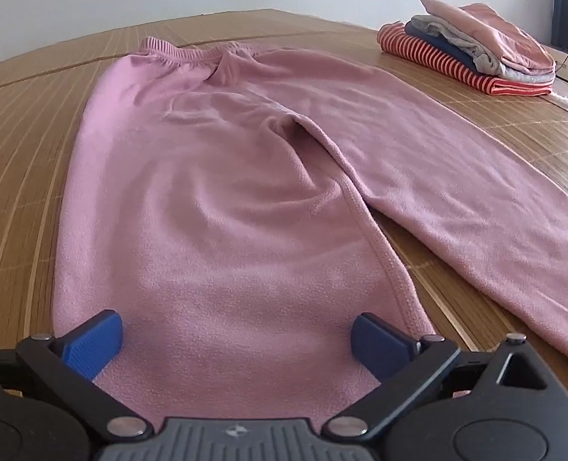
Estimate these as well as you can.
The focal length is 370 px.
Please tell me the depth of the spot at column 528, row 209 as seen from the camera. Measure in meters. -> Looks like 0.226 m.
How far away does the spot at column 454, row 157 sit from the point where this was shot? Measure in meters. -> Close to 0.274 m.
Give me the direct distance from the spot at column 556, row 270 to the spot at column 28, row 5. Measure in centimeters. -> Roughly 178.5 cm.
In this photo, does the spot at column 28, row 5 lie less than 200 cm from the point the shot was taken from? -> yes
